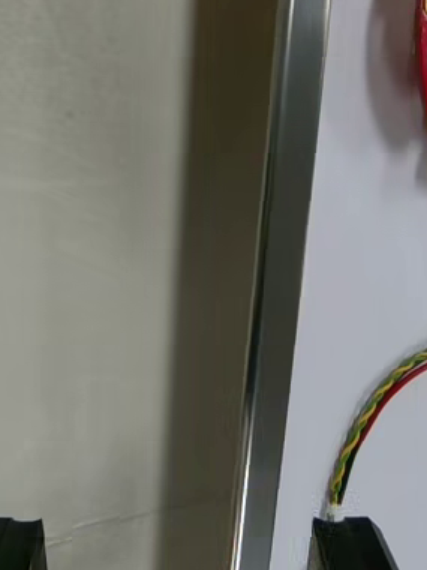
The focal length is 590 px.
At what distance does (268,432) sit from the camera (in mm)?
139

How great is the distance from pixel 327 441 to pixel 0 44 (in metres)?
0.148

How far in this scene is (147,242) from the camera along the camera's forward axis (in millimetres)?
143

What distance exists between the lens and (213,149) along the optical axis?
144mm

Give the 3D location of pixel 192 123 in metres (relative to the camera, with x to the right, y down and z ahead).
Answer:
(-0.005, -0.039, 0.140)

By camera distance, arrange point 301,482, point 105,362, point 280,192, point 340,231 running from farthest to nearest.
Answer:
point 301,482 > point 340,231 > point 105,362 > point 280,192

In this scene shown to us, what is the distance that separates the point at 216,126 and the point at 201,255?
3.2 centimetres

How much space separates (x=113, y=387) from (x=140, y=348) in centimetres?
1.2

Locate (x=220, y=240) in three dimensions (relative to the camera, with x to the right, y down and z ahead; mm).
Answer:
(2, -11, 152)

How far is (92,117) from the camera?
0.127m

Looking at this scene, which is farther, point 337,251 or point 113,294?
point 337,251

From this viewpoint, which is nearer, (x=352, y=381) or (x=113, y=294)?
(x=113, y=294)

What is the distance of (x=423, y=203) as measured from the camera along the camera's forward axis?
18.2 centimetres

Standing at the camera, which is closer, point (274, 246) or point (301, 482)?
point (274, 246)

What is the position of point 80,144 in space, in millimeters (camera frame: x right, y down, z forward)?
(-29, -31, 128)

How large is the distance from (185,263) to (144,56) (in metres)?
0.051

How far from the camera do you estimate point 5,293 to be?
5.10 inches

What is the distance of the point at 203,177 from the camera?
0.145m

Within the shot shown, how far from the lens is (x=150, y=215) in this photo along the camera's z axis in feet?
0.462

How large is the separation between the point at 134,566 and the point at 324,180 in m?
0.119

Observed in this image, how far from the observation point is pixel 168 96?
13.5cm

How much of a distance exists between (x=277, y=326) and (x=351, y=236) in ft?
0.174

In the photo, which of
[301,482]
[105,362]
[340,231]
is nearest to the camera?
[105,362]
